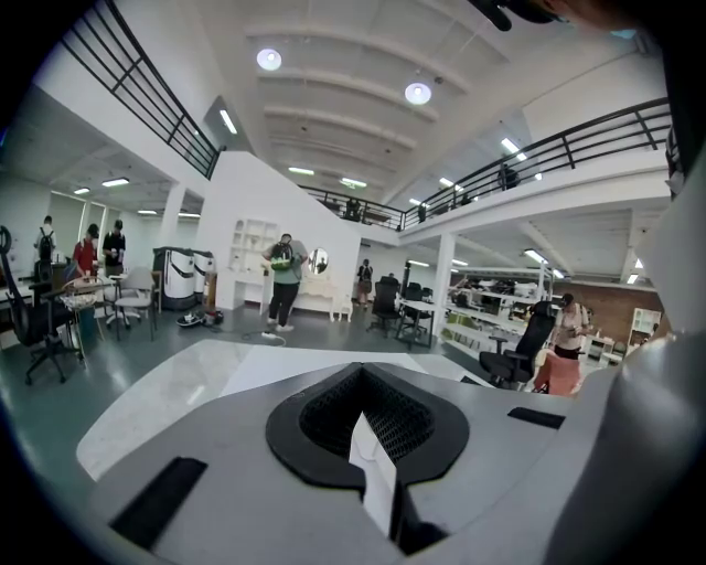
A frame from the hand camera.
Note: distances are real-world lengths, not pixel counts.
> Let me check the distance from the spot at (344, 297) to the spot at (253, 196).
9.6 ft.
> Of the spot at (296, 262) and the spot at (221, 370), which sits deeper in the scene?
The spot at (296, 262).
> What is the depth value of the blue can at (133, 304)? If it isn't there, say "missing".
missing
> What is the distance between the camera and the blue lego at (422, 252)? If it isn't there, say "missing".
missing
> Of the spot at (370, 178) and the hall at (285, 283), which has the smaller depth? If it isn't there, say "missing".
The hall at (285, 283).
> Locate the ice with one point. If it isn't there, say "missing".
missing
